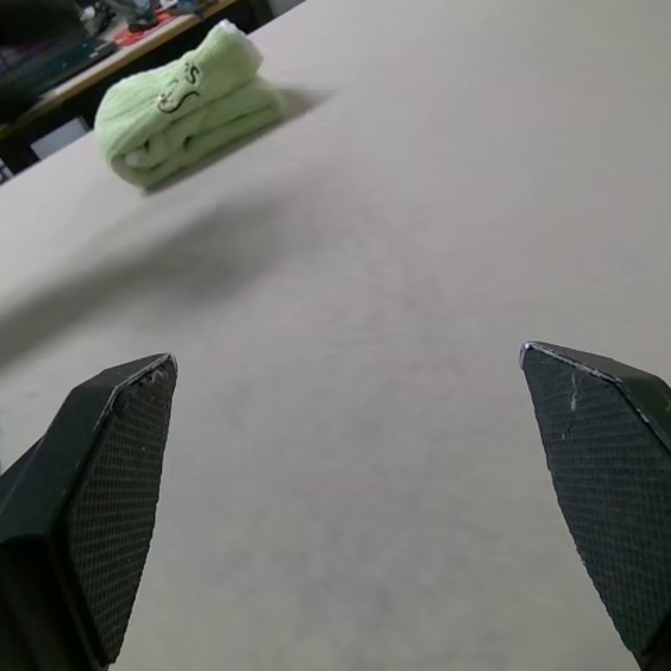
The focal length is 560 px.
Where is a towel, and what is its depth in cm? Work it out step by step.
Pixel: (161, 119)
Edges: (100, 149), (257, 66)
Apparent size = √((257 - 100)² + (149 - 66)²) = 178 px
Physical size ≈ 14.0 cm
Distance = focal length · physical size / apparent size = 560 · 14.0 / 178 = 44.0 cm
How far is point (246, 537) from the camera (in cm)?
18.4
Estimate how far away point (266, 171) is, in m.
0.387
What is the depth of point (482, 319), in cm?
21.3
